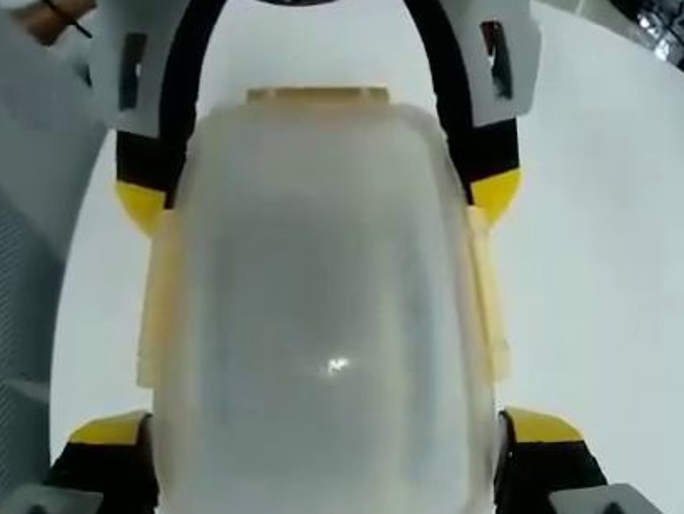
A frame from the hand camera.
Estimate depth: the spot at (469,20). Round it.
6cm.
From the camera, how far is the spot at (74,388)? Round it.
15cm.
Which object, the spot at (314,64) or the spot at (518,247), has more distance to the camera?
The spot at (314,64).
Between the spot at (70,120) and the spot at (544,471), which is nearer the lens?
The spot at (544,471).
How far is the spot at (302,67) from where the picture was taken? Round it.
25cm.
Using depth, how far is the spot at (469,20) from the spot at (518,247)? Round it.
17cm.
